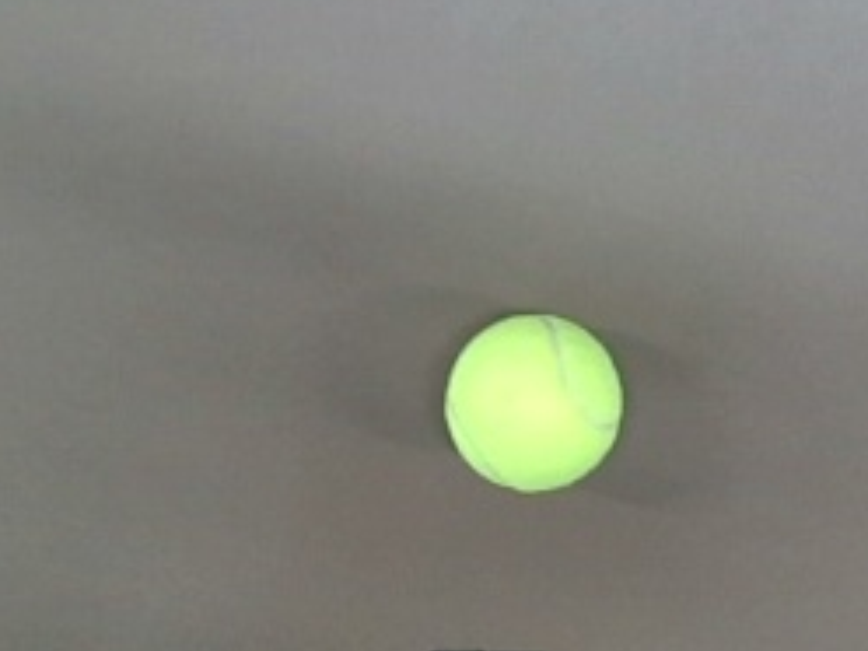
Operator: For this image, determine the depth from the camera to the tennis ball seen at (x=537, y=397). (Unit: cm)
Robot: 49.6 centimeters
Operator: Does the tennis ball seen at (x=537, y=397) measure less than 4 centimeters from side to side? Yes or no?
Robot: No
